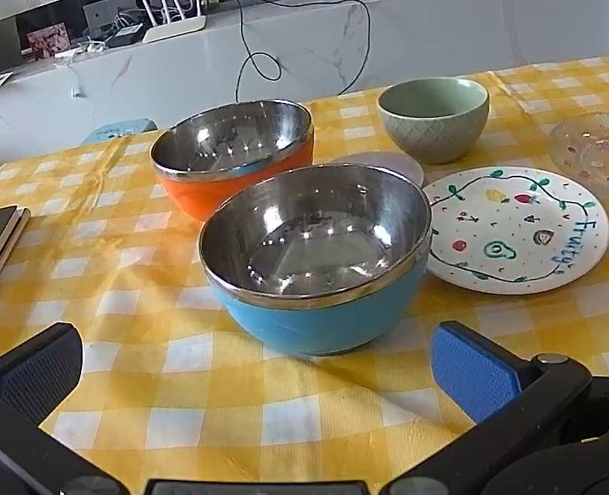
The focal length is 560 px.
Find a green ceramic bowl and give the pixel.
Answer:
(433, 119)

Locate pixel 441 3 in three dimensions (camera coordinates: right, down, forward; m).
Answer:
(0.406, -0.691, 1.476)

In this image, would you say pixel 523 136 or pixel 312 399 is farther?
pixel 523 136

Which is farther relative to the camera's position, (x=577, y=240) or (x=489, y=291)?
(x=577, y=240)

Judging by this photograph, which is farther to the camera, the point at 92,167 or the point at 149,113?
the point at 149,113

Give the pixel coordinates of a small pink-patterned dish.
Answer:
[386, 161]

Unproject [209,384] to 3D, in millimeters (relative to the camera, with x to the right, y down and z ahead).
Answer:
(-52, 77, 306)

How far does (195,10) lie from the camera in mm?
1614

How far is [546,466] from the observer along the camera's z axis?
0.065 meters

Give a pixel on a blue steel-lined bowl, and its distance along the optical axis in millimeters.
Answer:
[318, 257], 321 millimeters

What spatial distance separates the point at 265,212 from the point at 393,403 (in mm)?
137

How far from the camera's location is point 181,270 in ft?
1.319

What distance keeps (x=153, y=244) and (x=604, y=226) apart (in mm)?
334

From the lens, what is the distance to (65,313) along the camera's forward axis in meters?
0.379

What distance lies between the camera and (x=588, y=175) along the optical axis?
396mm

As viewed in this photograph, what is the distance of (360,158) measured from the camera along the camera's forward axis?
18.37 inches

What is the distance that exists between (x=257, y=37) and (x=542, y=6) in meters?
0.874

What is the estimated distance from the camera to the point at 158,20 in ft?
5.404

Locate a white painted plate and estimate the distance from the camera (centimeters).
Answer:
(515,230), 36.1 centimeters

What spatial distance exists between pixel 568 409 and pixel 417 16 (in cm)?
159.3

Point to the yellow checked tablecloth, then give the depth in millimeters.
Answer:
(141, 332), 350 millimeters

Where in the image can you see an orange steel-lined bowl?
(234,155)

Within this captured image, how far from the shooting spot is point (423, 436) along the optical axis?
0.829ft
